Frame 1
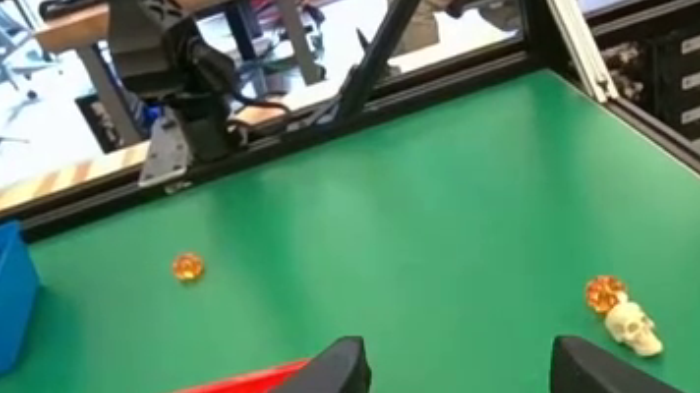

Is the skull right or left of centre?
right
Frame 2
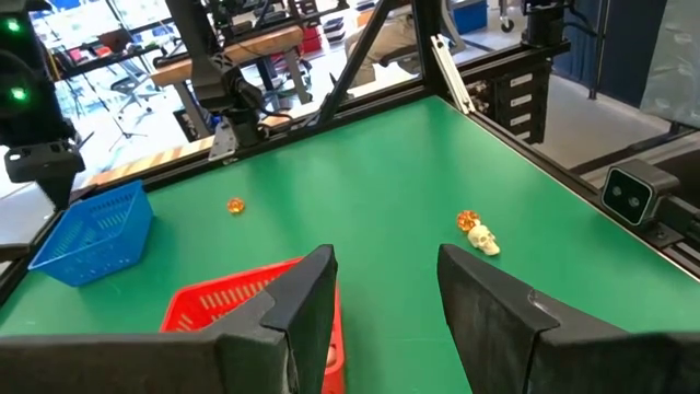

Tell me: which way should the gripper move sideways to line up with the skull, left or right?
right
